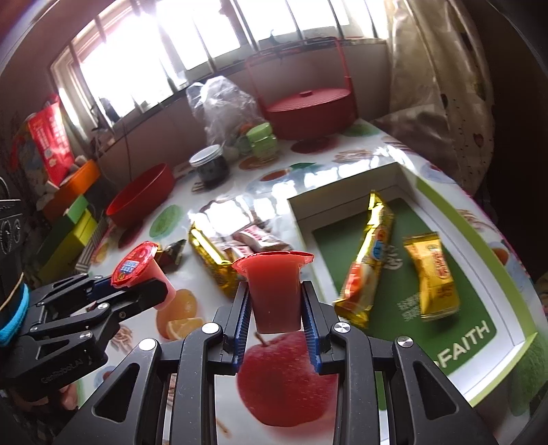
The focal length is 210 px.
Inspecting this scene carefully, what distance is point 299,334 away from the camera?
0.527ft

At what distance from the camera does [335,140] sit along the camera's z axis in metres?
0.38

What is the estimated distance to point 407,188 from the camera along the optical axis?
0.696 ft

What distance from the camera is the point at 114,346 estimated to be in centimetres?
20.2

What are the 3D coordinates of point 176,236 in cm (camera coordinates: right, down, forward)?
(-16.0, 0.5, 32.4)

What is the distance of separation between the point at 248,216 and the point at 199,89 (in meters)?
0.37

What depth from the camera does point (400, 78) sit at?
0.44 meters

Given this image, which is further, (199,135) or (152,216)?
(199,135)

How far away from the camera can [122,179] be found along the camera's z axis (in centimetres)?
62.2

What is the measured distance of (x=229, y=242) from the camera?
0.872ft

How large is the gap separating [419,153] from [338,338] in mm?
618

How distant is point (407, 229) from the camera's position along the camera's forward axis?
186 millimetres

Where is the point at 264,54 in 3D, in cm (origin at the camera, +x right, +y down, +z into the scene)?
(-2.6, -52.2, 45.0)

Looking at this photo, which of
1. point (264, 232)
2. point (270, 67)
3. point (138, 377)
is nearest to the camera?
point (138, 377)

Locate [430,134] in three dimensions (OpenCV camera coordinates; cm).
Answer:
(43.9, -27.6, 41.7)

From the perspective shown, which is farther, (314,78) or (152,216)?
(314,78)

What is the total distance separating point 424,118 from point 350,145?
13.09 inches

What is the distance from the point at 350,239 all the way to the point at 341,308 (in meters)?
0.09

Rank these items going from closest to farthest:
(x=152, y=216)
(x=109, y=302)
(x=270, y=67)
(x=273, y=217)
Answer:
(x=109, y=302)
(x=273, y=217)
(x=152, y=216)
(x=270, y=67)

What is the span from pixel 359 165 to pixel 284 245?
0.601ft

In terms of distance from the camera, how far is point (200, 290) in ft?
0.75

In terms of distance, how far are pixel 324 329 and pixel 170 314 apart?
207 mm

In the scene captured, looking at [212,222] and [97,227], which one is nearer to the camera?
[212,222]
